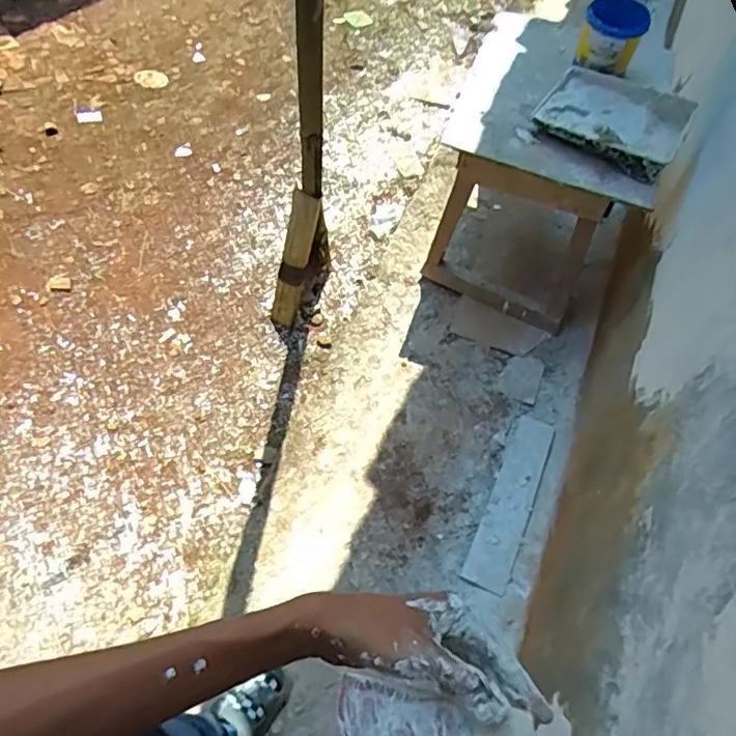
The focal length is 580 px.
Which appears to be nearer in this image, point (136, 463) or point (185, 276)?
point (136, 463)

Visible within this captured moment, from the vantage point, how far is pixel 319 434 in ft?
5.30

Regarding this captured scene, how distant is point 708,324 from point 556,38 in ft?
3.69

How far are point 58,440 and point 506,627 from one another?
49.72 inches

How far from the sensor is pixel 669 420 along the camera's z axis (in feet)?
3.43

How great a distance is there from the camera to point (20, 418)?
1621 millimetres

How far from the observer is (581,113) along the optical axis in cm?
153.1

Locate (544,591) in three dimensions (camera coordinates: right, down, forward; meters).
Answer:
(0.390, 0.492, 1.287)

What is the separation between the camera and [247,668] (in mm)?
367

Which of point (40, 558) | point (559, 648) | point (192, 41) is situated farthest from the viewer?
point (192, 41)

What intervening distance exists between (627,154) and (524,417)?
2.380 ft

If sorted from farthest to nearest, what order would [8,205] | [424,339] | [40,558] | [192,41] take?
[192,41] → [8,205] → [424,339] → [40,558]

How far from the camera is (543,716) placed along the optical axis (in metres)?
0.36

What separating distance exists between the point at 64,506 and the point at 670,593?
1.40 meters

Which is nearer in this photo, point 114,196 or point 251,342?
point 251,342

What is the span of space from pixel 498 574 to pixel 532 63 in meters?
1.41

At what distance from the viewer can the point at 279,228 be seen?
2.00 metres

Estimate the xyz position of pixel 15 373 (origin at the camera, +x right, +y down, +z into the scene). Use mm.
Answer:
(-1017, 16, 1682)

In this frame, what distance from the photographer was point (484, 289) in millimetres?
1846

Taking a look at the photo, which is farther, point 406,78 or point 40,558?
point 406,78

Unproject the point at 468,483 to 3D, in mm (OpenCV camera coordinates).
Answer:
(268, 310, 1565)

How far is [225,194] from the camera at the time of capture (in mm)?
2073

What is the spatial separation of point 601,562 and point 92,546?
119.9 centimetres
